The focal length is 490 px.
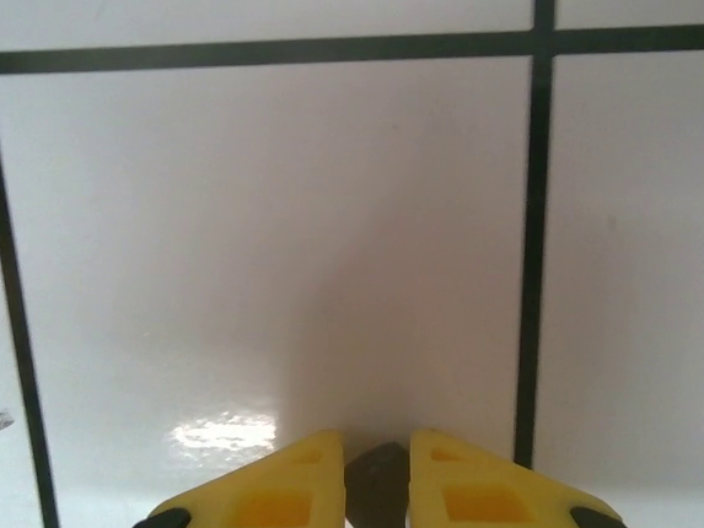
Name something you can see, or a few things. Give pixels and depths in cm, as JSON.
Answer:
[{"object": "black earbud", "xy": [374, 501], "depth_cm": 9.1}]

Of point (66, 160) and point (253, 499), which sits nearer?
point (253, 499)

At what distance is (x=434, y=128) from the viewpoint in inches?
3.27

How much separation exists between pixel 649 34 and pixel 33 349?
126 millimetres

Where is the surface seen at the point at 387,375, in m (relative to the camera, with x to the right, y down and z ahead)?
(0.007, 0.021, 0.092)

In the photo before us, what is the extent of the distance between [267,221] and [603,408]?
0.235 feet

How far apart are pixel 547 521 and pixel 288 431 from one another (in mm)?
52

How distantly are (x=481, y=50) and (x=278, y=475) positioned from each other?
75 millimetres

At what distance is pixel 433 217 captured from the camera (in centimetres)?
8.6

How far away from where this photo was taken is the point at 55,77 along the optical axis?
88mm

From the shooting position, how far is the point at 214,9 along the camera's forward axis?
84 millimetres

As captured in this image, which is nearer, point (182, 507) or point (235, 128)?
point (182, 507)

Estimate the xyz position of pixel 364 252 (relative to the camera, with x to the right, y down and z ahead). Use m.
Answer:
(0.002, -0.002, 0.088)

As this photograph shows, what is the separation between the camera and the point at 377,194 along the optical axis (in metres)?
0.09

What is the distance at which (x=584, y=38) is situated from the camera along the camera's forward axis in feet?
0.26

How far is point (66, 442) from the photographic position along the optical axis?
0.10 metres

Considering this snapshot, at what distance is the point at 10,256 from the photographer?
0.10 meters
